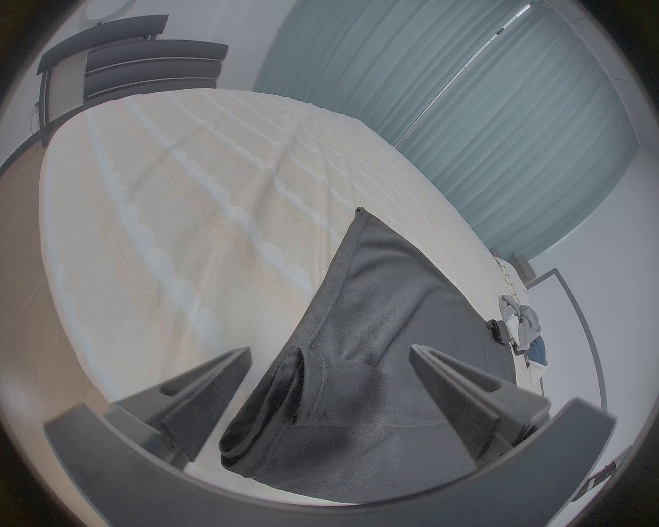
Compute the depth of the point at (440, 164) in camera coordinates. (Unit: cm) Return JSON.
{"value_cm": 116.2}
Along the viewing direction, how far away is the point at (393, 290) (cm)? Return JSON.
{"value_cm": 18.9}
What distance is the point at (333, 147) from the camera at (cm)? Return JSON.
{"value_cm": 36.1}
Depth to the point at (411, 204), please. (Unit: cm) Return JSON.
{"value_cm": 41.7}
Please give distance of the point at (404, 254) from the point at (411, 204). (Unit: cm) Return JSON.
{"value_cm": 24.5}
